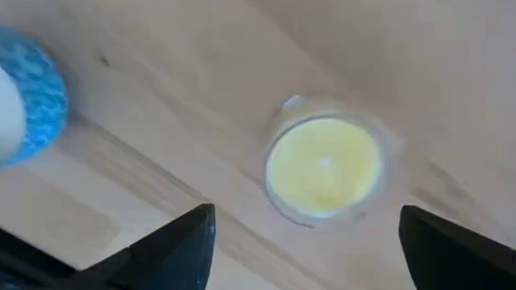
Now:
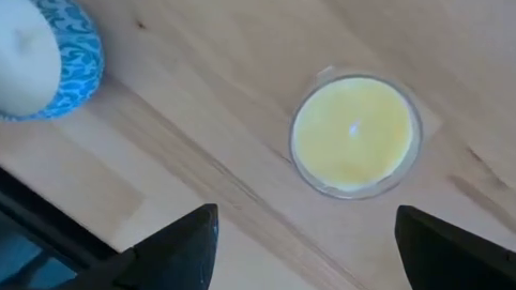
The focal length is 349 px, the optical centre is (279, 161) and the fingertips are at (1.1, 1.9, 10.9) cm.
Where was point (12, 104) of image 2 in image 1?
out of view
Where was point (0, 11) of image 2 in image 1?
out of view
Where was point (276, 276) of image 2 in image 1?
[254, 289]
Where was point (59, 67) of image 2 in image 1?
[23, 118]
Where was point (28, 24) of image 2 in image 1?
out of view
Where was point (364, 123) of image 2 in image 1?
[334, 158]
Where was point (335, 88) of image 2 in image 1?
[306, 128]
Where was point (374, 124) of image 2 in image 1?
[343, 159]
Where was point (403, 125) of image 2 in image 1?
[371, 159]
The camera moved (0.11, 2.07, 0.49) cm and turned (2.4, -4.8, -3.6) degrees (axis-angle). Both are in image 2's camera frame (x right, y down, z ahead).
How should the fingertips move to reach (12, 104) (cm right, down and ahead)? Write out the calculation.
In image 1: out of view, so can't triangulate
Depth by eye ≈ 15.0 cm
Right of the camera = (x - centre x) * depth / focal length = (12 - 279) * 15.0 / 349 = -11.5 cm
Down from the camera = (y - centre y) * depth / focal length = (104 - 161) * 15.0 / 349 = -2.4 cm
From the fingertips = (right, down, depth) - fingertips = (-11.5, -2.4, 15.0) - (1.1, 1.9, 10.9) = (-12.6, -4.3, 4.1) cm
Between the fingers? no
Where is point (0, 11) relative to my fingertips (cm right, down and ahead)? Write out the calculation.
In image 1: out of view, so can't triangulate
Depth by eye ≈ 13.7 cm
Right of the camera ≈ -11.1 cm
Down from the camera ≈ -6.0 cm
From the fingertips = (right, down, depth) - fingertips = (-11.1, -6.0, 13.7) - (1.1, 1.9, 10.9) = (-12.2, -7.9, 2.8) cm
Between the fingers? no
